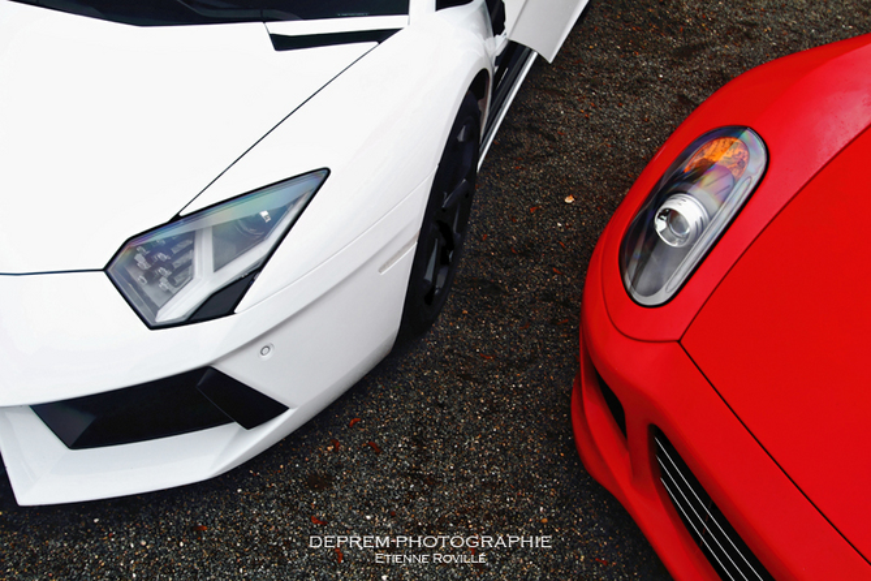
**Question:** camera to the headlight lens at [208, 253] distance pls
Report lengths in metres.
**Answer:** 1.78 metres

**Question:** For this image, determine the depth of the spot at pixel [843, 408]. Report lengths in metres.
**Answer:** 1.63 metres

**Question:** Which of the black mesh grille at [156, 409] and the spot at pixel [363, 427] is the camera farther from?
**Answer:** the spot at pixel [363, 427]

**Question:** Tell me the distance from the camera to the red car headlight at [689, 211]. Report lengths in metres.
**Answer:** 1.93 metres

